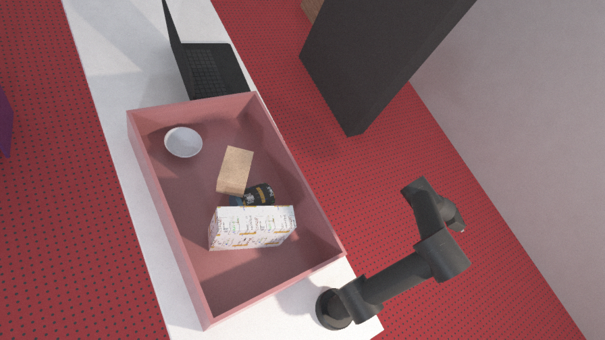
farther one between the spot at (588, 120) and the jar seen at (254, 196) = The spot at (588, 120).
the bowl seen at (183, 142) distance from the spot at (268, 223) = 41.6 centimeters.
lens-to-spot at (32, 54) distance = 208.8 centimeters.
viewer distance to the box seen at (250, 227) = 85.6 centimeters.
